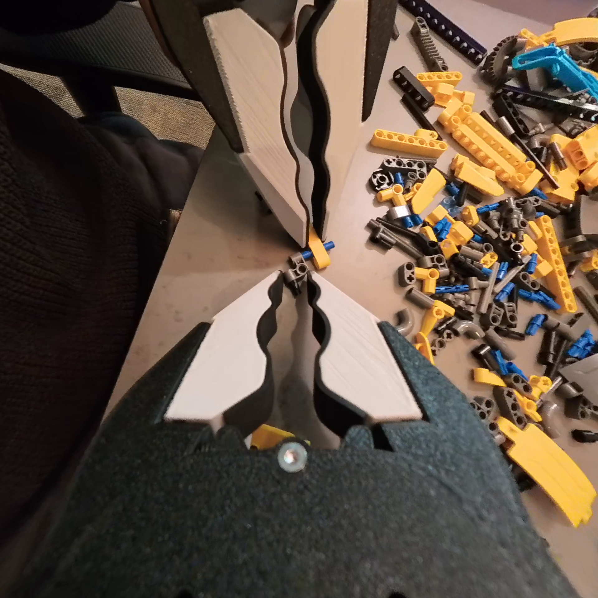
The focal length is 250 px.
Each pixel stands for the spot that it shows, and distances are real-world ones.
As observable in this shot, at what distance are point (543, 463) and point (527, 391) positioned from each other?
38mm

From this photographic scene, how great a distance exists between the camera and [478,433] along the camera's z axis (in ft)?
0.20

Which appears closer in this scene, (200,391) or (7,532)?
(200,391)

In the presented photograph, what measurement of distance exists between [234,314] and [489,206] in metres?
0.20

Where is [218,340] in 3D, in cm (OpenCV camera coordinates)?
(-2.8, 1.4, 8.7)

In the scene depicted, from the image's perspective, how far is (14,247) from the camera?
0.448ft

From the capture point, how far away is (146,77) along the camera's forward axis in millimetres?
247

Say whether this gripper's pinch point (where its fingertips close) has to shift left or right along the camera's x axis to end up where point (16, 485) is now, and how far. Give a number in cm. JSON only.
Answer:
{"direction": "left", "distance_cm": 18.2}

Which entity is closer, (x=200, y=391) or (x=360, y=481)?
(x=360, y=481)

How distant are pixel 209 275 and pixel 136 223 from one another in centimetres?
10.4

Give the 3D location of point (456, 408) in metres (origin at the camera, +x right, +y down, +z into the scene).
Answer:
(0.042, 0.029, 0.066)

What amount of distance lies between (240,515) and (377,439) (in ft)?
0.12

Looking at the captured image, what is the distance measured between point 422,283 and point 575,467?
0.13 meters

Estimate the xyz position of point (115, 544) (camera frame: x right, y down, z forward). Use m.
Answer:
(-0.030, 0.040, 0.041)

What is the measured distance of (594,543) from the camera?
0.15 m

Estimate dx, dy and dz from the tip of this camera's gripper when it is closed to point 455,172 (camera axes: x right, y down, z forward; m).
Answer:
(0.114, -0.078, 0.030)

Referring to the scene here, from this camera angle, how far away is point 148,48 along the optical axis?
0.25 meters

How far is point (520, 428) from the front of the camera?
0.15m

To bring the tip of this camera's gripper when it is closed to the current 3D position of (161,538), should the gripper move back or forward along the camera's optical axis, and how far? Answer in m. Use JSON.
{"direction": "back", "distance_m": 0.111}

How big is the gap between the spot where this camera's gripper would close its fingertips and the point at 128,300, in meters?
0.14

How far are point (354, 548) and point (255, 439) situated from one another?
0.10m

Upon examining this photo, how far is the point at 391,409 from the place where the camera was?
0.07 metres

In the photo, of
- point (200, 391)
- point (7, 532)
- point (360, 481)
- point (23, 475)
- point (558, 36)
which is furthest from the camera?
point (558, 36)

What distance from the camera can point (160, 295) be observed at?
0.478ft

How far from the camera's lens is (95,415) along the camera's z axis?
0.617 ft

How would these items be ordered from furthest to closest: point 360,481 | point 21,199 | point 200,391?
1. point 21,199
2. point 200,391
3. point 360,481

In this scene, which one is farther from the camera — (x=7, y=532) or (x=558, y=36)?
(x=558, y=36)
